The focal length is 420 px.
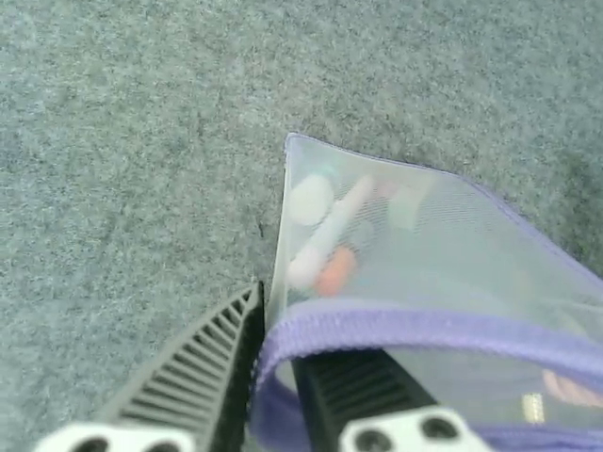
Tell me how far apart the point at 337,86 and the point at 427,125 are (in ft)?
0.239

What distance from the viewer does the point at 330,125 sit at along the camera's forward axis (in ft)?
0.973

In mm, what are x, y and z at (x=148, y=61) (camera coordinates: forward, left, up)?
(274, 97, 106)

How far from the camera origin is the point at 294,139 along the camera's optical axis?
288 millimetres

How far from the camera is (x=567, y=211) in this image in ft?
1.088

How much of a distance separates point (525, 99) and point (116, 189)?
31.2 centimetres

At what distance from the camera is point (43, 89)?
25.6cm

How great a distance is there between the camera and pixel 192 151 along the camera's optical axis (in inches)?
10.67

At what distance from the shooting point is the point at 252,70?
0.291m

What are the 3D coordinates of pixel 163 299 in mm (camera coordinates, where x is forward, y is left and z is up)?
(252, 80, -43)

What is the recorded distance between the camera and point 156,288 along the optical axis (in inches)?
9.92

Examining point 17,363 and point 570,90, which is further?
point 570,90

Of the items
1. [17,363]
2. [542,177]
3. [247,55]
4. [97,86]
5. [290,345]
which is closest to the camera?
[290,345]

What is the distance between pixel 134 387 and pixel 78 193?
19.6 cm

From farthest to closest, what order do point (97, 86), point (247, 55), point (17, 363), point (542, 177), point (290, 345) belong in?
1. point (542, 177)
2. point (247, 55)
3. point (97, 86)
4. point (17, 363)
5. point (290, 345)

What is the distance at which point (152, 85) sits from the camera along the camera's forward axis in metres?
0.272

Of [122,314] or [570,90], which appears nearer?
[122,314]

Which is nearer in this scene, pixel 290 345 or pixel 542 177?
pixel 290 345

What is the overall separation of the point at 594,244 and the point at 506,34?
18.2cm

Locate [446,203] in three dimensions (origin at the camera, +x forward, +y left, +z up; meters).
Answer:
(0.290, -0.100, 0.015)

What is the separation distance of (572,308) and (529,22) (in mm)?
236

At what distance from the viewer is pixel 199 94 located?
0.278 meters

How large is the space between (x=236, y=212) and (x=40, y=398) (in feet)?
0.485
